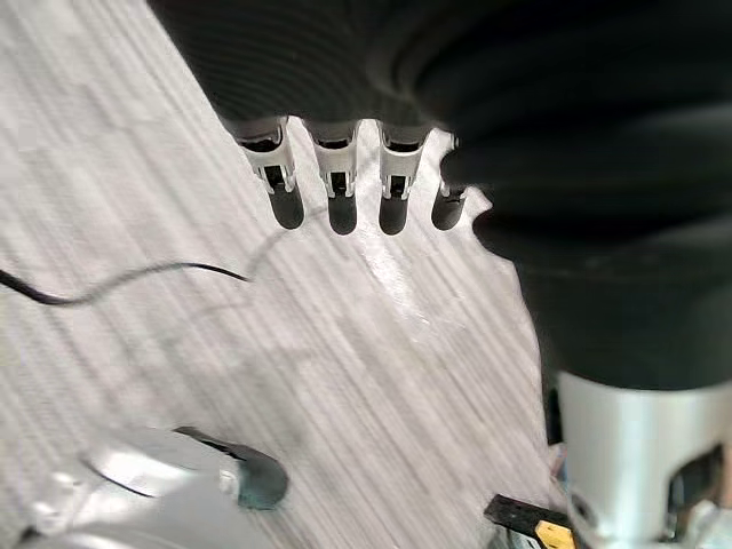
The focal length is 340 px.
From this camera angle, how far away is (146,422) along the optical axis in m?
0.47

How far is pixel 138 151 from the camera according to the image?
0.56 m

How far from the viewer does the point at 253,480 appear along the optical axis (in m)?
0.48

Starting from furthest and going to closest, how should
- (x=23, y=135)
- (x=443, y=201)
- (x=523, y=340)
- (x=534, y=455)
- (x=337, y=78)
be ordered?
(x=523, y=340)
(x=534, y=455)
(x=23, y=135)
(x=443, y=201)
(x=337, y=78)

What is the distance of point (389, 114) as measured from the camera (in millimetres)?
84

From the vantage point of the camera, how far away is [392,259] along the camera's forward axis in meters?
0.72

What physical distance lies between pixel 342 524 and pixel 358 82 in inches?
24.54

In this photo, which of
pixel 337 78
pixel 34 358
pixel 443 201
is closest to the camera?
pixel 337 78

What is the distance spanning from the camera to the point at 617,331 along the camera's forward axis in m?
0.04

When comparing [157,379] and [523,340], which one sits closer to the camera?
[157,379]

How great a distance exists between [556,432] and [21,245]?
0.65 m

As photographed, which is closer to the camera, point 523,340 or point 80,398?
point 80,398

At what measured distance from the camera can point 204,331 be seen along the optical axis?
53.0 cm

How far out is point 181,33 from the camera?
6.1cm

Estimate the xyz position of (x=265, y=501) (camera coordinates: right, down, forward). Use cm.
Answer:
(-15.6, 30.9, 49.1)

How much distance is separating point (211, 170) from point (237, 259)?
166 millimetres

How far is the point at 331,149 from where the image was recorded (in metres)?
0.15

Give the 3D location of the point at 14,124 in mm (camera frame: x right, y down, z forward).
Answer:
(-528, -234, 495)

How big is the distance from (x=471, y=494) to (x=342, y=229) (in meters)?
0.64

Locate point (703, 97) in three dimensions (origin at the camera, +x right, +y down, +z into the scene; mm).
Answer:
(35, -20, 36)

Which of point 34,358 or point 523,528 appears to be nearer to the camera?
point 34,358

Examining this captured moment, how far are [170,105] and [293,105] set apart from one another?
68.2cm

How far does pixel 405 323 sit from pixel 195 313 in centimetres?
37.5
